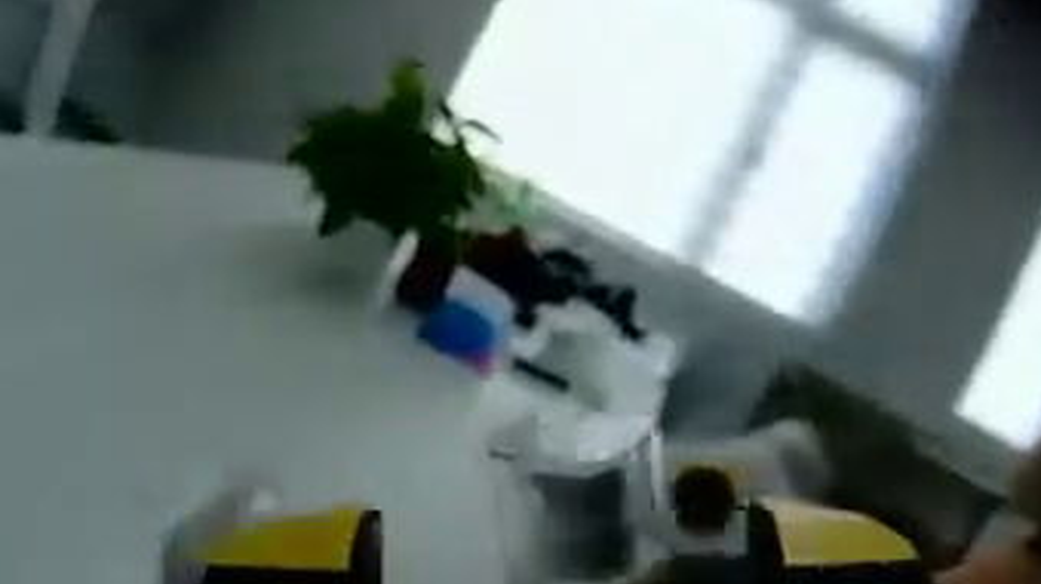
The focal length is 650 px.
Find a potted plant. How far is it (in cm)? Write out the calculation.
Pixel: (388, 167)
Edges: (306, 121), (482, 193)
Apparent size = √((482 − 306)² + (193 − 121)²) = 190 px
Actual size ≈ 33.6 cm
Distance from the camera = focal length × actual size / apparent size = 650 × 33.6 / 190 = 114.9 cm
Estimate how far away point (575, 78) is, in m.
2.386
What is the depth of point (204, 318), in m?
0.740
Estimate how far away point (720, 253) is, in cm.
233.2
